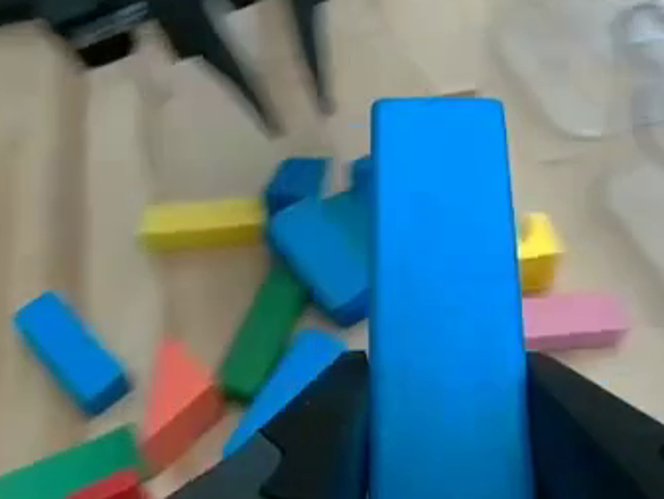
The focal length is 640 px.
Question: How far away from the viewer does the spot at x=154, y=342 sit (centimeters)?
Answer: 34.5 centimeters.

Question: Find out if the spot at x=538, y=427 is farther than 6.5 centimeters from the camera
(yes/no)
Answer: Yes.

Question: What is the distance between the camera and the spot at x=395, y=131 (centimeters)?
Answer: 11.5 centimeters.

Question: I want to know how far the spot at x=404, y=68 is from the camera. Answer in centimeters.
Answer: 48.1 centimeters.

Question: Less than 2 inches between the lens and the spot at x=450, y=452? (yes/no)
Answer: No.

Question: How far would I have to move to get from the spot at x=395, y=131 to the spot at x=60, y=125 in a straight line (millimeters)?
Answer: 419 millimeters.

